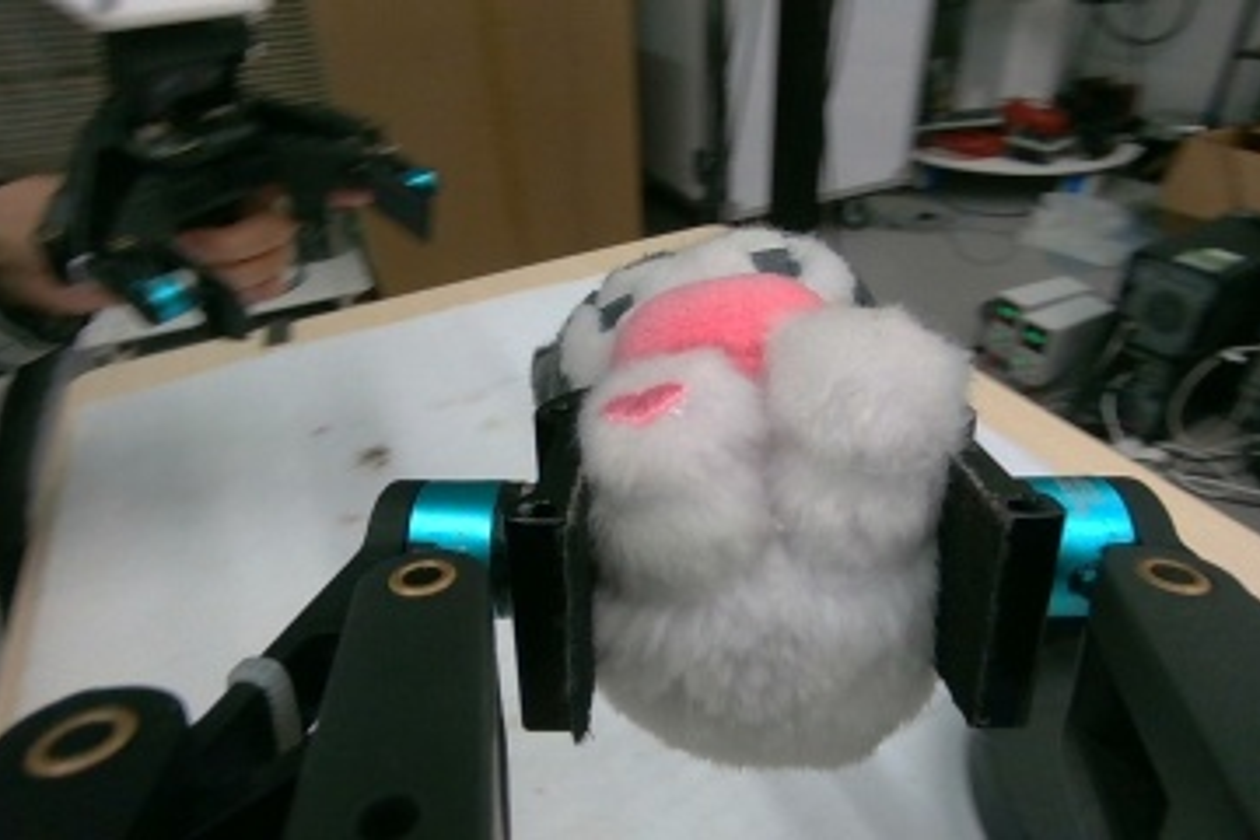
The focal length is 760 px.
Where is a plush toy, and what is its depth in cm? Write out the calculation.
Location: (768, 526)
Opposite edges: (593, 498), (943, 498)
Size in the image = 943 - 593 = 350 px
Actual size ≈ 3.8 cm
Depth = focal length × actual size / size in the image = 760 × 3.8 / 350 = 8.3 cm
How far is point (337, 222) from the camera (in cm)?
217.8
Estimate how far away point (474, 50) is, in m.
1.76
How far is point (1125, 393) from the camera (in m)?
1.50
